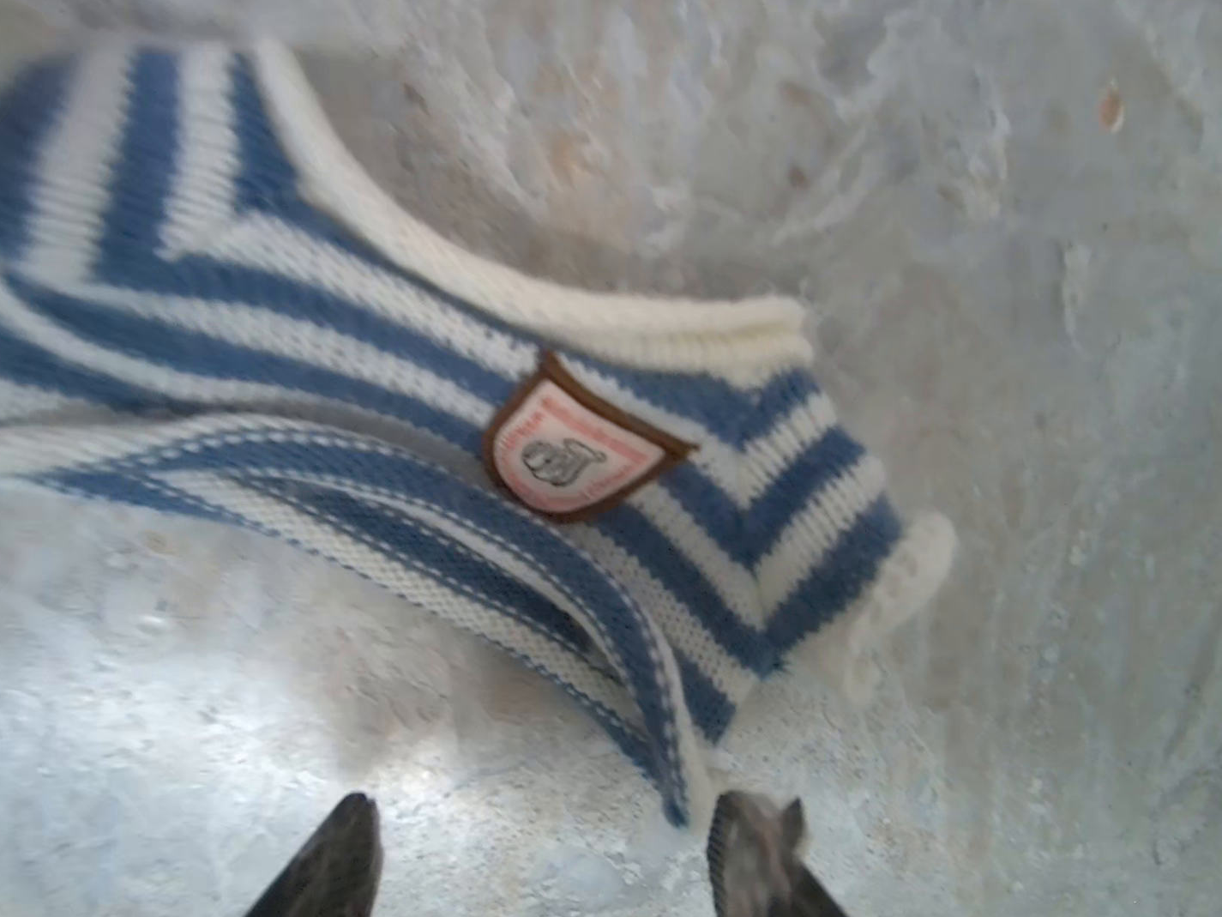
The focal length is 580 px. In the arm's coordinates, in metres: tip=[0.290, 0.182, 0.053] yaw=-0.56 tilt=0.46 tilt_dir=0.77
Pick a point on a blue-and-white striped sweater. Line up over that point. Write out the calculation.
Blue-and-white striped sweater: pixel (251, 356)
Spot straight below the gripper: (505, 724)
Gap right in the image ≈ -0.050 m
Gap up in the image ≈ 0.075 m
Image right, in the arm's axes = (cos(yaw), sin(yaw)) = (cos(-0.56), sin(-0.56)) = (0.847, -0.531)
Image up, in the arm's axes = (-sin(yaw), cos(yaw)) = (0.531, 0.847)
Move = gap right × image right + gap up × image up = -0.050 × (0.847, -0.531) + 0.075 × (0.531, 0.847) = (-0.003, 0.090) m
Target = tip + move = (0.290, 0.182) + (-0.003, 0.090) = (0.287, 0.272) m
Distance to move = √((-0.003)² + 0.090²) = 0.090 m
Already lined up (within 0.02 m)? 0.090 ≥ 0.02, so no
